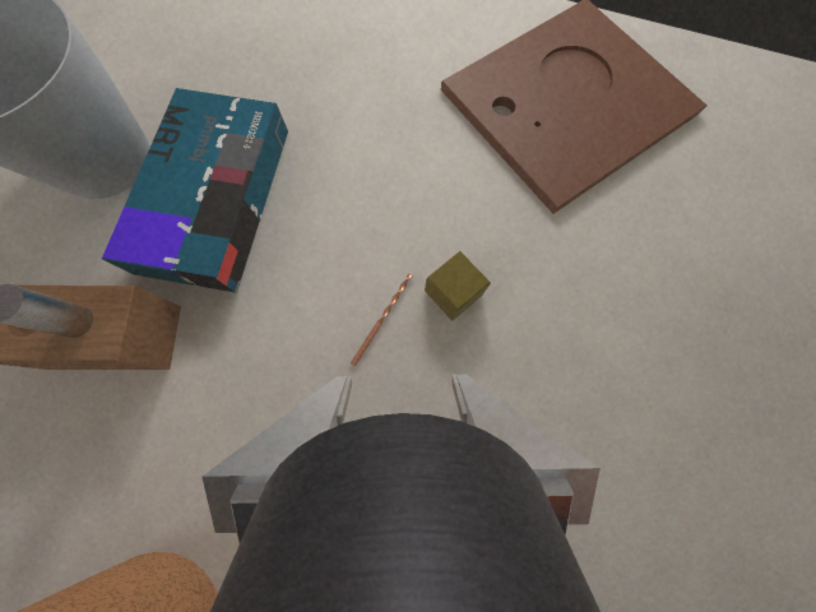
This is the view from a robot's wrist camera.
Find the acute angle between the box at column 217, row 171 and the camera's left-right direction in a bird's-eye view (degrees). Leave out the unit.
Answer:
80
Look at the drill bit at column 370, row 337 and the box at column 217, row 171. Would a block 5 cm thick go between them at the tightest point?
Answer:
Yep
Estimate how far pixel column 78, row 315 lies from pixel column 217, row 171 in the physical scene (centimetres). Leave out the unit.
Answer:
10
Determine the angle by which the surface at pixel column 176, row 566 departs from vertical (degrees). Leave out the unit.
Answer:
3
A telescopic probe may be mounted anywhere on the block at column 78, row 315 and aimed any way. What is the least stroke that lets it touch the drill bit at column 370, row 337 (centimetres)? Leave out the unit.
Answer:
10
